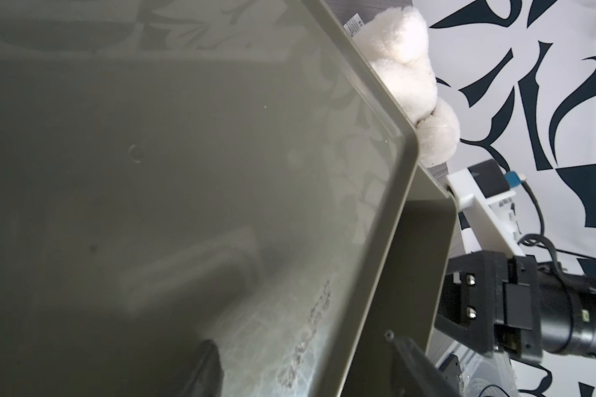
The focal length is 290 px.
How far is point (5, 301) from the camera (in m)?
0.07
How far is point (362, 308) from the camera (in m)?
0.13
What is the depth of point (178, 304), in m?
0.09
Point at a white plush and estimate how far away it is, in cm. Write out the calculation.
Pixel: (393, 39)
Edge pixels: (379, 13), (454, 152)
Size in pixels = sqrt((454 - 379)^2 + (152 - 13)^2) = 158 px
Physical size: about 20.8 cm
Distance = focal length * physical size / size in pixels = 290 * 20.8 / 158 = 38.2 cm
